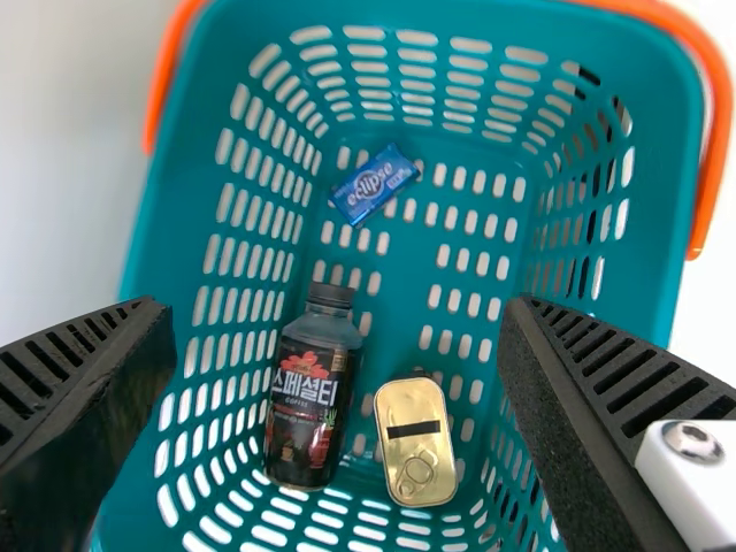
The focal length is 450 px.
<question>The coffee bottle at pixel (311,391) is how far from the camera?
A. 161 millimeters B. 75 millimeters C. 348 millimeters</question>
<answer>C</answer>
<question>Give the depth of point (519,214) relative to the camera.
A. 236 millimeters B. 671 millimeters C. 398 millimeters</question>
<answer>C</answer>
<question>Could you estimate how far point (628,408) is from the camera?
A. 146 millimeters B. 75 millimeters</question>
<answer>B</answer>
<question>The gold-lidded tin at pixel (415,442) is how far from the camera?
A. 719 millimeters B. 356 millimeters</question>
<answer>B</answer>
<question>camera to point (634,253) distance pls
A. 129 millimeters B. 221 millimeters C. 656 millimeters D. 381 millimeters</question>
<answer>B</answer>
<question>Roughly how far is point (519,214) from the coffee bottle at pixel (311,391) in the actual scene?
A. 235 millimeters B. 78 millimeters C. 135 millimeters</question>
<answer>A</answer>
